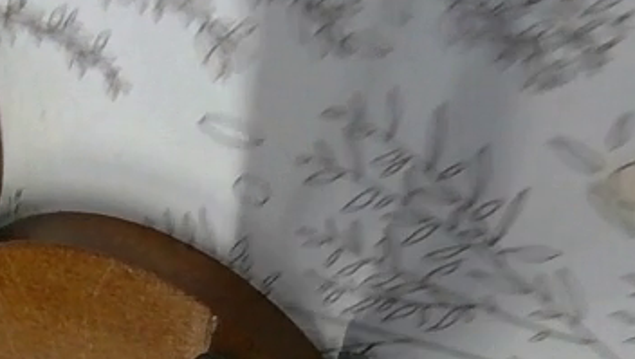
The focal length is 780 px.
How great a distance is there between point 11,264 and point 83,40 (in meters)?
0.049

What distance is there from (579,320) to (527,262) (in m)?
0.013

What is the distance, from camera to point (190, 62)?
0.130 metres

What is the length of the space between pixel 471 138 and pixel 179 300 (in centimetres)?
6.0

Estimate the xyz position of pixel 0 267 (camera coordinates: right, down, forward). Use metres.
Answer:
(-0.065, 0.018, 0.156)

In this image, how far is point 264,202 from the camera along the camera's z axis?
0.452ft

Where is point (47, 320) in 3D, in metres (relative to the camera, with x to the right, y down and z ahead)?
(-0.056, 0.029, 0.157)

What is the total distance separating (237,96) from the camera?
0.130 m

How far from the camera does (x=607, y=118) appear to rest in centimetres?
11.0

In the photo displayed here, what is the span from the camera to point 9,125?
15.1cm

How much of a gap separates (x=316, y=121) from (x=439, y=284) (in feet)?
0.113

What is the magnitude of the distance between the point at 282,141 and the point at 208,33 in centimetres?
2.1

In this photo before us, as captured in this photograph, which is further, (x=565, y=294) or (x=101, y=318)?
(x=101, y=318)

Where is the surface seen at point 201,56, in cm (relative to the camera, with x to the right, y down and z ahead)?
(-1.9, -2.0, 12.9)

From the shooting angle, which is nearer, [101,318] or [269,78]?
[269,78]

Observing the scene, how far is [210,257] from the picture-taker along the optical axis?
5.78 inches

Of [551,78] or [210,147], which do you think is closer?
[551,78]

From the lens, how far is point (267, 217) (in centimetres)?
13.9

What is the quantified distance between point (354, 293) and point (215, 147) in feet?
0.118

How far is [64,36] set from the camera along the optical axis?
0.449 ft

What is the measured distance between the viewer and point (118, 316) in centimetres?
14.9
